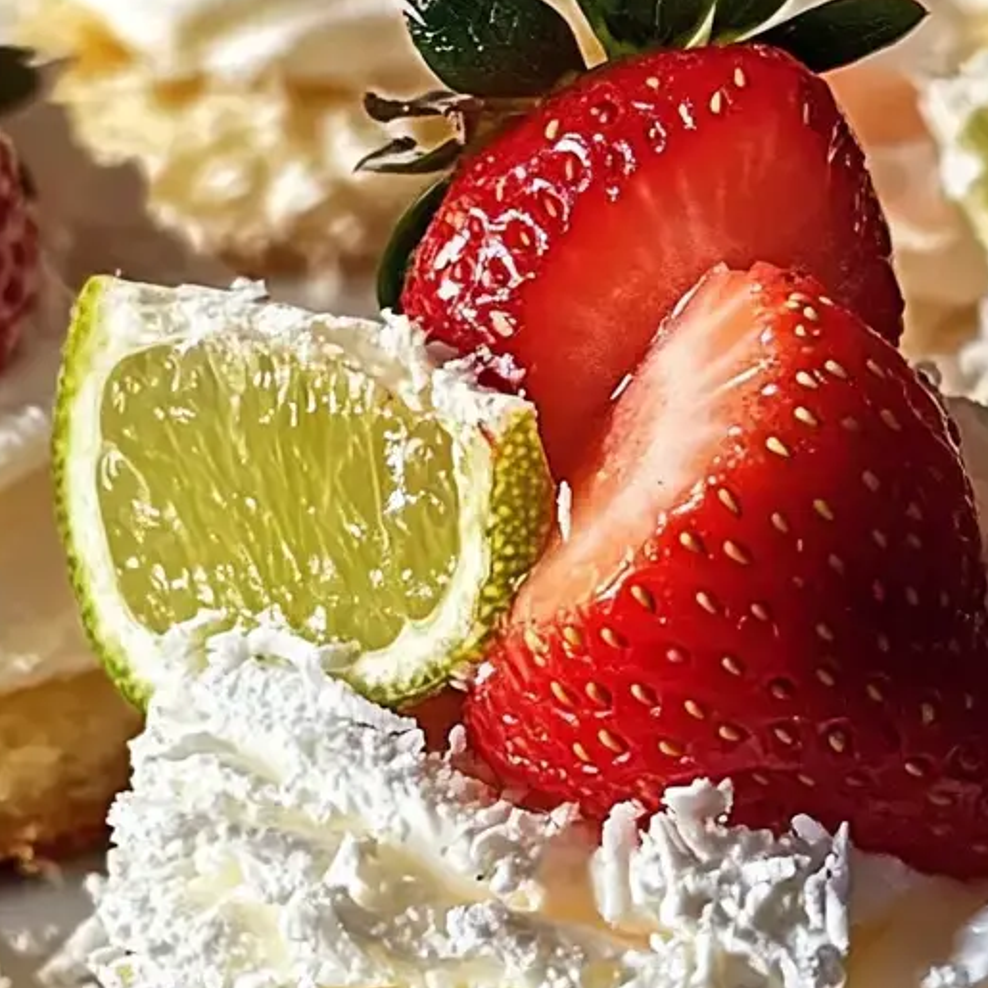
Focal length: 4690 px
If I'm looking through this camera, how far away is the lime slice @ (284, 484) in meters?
0.292 m
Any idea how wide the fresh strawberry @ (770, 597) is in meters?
0.033 m
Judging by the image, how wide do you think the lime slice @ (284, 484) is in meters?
0.031 m
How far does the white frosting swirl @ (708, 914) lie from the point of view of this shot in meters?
0.271 m
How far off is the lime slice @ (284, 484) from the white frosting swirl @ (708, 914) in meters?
0.042 m
